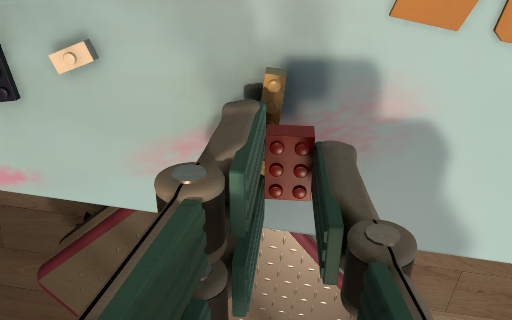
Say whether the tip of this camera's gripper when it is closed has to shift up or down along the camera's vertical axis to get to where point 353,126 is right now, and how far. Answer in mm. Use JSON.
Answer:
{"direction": "up", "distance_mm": 22}

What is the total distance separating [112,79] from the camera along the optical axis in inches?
6.77

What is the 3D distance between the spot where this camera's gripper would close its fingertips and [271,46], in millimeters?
59

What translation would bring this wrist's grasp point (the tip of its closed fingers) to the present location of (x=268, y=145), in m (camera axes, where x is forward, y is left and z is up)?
(0.009, 0.006, 0.014)

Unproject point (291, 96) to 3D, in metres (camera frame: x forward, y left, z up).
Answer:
(0.169, -0.014, 0.024)

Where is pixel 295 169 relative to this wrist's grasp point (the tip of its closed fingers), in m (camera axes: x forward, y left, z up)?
(0.010, -0.003, 0.006)

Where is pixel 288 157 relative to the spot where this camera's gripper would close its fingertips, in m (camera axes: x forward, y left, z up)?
(0.010, -0.001, 0.010)

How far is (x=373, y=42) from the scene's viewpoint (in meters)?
0.158

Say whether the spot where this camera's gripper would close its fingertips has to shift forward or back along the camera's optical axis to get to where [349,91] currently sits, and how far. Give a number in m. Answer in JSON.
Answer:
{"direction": "forward", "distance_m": 0.034}

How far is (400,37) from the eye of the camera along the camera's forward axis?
15.6 centimetres

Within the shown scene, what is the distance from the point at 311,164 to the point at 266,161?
1.5 cm

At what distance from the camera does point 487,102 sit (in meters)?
0.164

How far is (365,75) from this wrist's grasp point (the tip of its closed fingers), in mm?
60

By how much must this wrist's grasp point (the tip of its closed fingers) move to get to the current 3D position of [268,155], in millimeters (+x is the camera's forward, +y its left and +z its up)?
(11, 5, 11)

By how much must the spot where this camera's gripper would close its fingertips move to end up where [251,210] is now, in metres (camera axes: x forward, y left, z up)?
(-0.024, 0.011, -0.003)

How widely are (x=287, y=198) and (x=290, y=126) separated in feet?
0.080

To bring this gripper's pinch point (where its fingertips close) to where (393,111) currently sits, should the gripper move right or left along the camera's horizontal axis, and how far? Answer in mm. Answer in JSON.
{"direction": "right", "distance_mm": 43}

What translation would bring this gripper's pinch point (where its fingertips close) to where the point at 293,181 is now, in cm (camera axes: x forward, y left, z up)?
(1.4, -0.3, 0.2)

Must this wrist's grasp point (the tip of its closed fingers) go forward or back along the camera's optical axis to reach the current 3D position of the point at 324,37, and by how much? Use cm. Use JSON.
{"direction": "forward", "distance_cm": 2.6}

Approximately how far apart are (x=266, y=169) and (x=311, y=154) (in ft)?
0.052
